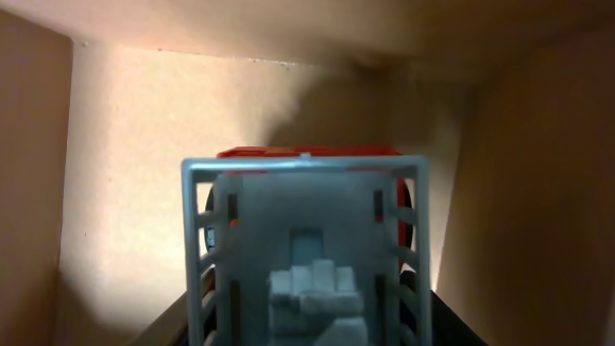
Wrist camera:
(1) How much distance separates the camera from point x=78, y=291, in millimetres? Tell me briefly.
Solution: The z-distance from the camera to point x=78, y=291 is 168 millimetres.
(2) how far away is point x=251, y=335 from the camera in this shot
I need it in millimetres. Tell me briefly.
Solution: The z-distance from the camera to point x=251, y=335 is 78 millimetres.
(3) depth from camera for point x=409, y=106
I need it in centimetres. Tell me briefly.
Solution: From the lens, point x=409, y=106 is about 14.9 centimetres away.
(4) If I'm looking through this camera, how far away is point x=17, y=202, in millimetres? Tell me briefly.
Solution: The estimated depth of point x=17, y=202 from the camera is 137 millimetres.
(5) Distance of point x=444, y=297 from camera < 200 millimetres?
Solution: Yes.
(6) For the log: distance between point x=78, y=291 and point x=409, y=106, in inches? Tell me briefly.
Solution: distance from point x=78, y=291 to point x=409, y=106 is roughly 7.1 inches
